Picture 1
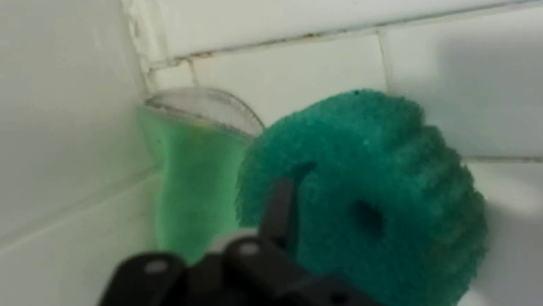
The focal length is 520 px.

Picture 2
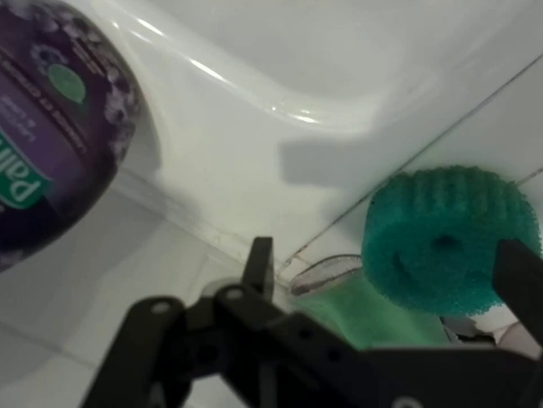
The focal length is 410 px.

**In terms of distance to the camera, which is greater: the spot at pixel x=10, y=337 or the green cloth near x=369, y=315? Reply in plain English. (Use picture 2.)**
My answer is the green cloth near x=369, y=315.

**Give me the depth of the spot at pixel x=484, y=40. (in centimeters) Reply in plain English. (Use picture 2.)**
The depth is 18.2 cm.

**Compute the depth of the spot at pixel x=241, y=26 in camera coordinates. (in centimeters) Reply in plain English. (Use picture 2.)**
The camera is 21.6 cm from the spot at pixel x=241, y=26.

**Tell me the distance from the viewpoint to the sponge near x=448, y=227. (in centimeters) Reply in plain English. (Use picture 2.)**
The camera is 20.6 cm from the sponge near x=448, y=227.

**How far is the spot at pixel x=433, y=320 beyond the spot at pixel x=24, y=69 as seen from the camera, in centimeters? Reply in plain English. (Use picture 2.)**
It's 8.0 cm deeper.

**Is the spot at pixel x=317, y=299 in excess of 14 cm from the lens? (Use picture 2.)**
Yep

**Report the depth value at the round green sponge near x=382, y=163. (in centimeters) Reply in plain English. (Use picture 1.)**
Looks like 16.5 cm.

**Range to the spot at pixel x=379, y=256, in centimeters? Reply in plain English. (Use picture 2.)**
The spot at pixel x=379, y=256 sits about 23.5 cm away.

